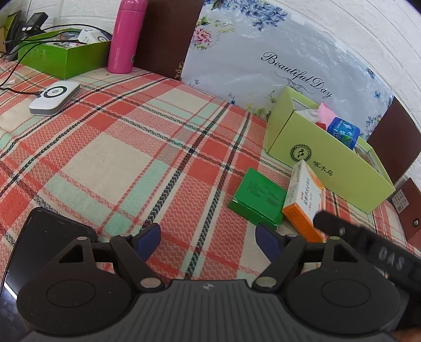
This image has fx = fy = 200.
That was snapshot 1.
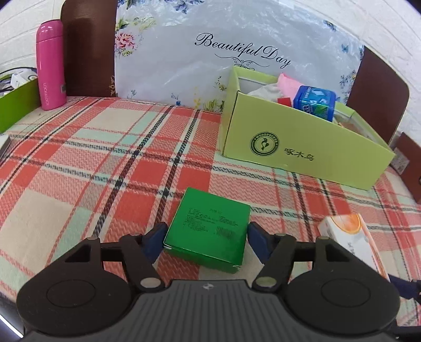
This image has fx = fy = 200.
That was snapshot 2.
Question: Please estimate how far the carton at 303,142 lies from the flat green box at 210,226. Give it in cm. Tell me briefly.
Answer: roughly 15.6 cm

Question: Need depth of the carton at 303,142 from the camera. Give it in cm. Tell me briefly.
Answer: Looks like 21.7 cm.

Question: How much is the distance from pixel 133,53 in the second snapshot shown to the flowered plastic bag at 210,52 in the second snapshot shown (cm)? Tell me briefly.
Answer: About 14.5 cm apart.

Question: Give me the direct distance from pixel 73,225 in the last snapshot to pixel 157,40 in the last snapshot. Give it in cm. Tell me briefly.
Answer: approx 32.0 cm

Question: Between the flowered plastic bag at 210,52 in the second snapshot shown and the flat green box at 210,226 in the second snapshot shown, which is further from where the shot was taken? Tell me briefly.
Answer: Probably the flowered plastic bag.

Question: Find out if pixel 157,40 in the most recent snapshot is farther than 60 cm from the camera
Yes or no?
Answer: no

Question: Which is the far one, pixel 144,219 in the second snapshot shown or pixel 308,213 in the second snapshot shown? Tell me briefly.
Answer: That's pixel 308,213 in the second snapshot shown.

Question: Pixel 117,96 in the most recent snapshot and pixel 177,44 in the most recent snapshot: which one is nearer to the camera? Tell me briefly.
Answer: It looks like pixel 177,44 in the most recent snapshot is nearer.

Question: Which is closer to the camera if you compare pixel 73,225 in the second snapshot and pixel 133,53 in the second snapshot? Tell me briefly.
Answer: I'd say pixel 73,225 in the second snapshot.

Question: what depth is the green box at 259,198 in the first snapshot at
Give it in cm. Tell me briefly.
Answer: 20.8 cm, roughly.

